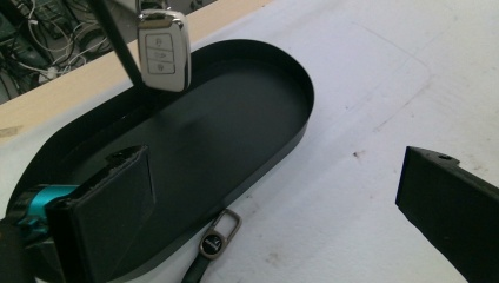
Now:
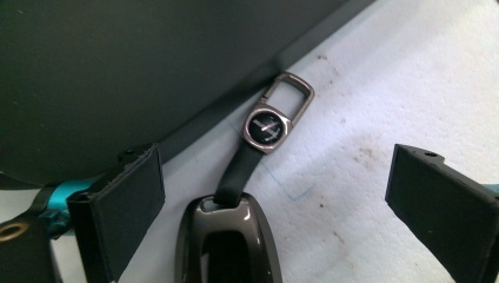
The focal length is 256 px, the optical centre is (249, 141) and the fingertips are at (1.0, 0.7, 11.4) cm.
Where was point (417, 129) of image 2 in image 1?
[305, 239]
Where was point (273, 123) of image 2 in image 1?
[216, 241]
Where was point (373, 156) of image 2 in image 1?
[278, 258]
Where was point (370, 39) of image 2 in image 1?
[278, 183]
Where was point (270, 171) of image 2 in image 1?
[216, 270]
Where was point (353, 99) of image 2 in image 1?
[267, 222]
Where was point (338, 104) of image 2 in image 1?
[257, 226]
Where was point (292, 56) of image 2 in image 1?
[231, 198]
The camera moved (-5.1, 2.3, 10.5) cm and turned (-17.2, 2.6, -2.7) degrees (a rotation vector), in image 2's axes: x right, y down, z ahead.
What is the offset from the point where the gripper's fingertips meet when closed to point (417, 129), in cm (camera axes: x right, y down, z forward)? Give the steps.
Match in image 1: (305, 239)
Lens distortion: small
Corrected for the turn = (305, 239) rotated by (17.2, -2.6, 2.7) degrees = (287, 159)
Shift in x = 287 - 417 = -130 px
Pixels from centre = 287 - 249 = 38 px
Depth = (focal length * move right - pixels from centre * move ahead) / shift = (256 * (-5.1) - 38 * 10.5) / (-130) = (-1305.6 - 399) / (-130) = -1704.6 / (-130) = 13.1 cm
Right of the camera = (x - centre x) * depth / focal length = (417 - 249) * 13.1 / 256 = 8.6 cm
Down from the camera = (y - centre y) * depth / focal length = (129 - 141) * 13.1 / 256 = -0.6 cm
From the fingertips = (right, down, depth) - fingertips = (8.6, -0.6, 13.1) - (1.0, 0.7, 11.4) = (7.6, -1.3, 1.7) cm
Between the fingers? no
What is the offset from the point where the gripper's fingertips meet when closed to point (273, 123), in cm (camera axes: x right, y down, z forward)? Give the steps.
Match in image 1: (216, 241)
Lens distortion: small
Corrected for the turn = (216, 241) rotated by (17.2, -2.6, 2.7) degrees = (204, 158)
Shift in x = 204 - 273 = -69 px
Pixels from centre = 204 - 249 = -45 px
Depth = (focal length * move right - pixels from centre * move ahead) / shift = (256 * (-5.1) - (-45) * 10.5) / (-69) = (-1305.6 - (-472.5)) / (-69) = -833.1 / (-69) = 12.1 cm
Right of the camera = (x - centre x) * depth / focal length = (273 - 249) * 12.1 / 256 = 1.1 cm
Down from the camera = (y - centre y) * depth / focal length = (123 - 141) * 12.1 / 256 = -0.9 cm
From the fingertips = (right, down, depth) - fingertips = (1.1, -0.9, 12.1) - (1.0, 0.7, 11.4) = (0.1, -1.6, 0.7) cm
Between the fingers? maybe
